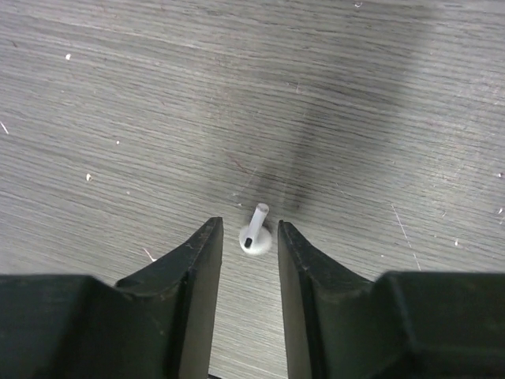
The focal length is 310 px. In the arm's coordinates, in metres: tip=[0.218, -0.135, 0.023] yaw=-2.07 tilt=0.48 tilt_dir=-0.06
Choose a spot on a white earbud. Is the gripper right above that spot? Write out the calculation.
White earbud: at (255, 238)
Going straight down, the gripper lands at: (253, 214)
Error right in the picture: about 0.002 m
Error up in the picture: about -0.014 m
Picture right, in the arm's axes = (cos(yaw), sin(yaw)) = (cos(-2.07), sin(-2.07)) = (-0.479, -0.878)
Picture up, in the arm's axes = (-sin(yaw), cos(yaw)) = (0.878, -0.479)
Move = error right * picture right + error up * picture up = 0.002 * (-0.479, -0.878) + (-0.014) * (0.878, -0.479) = (-0.013, 0.005) m
Goal = tip + move = (0.218, -0.135) + (-0.013, 0.005) = (0.205, -0.130) m
Length of the move = sqrt((-0.013)^2 + 0.005^2) = 0.014 m
Lined up (within 0.02 m)? 0.014 < 0.02, so yes
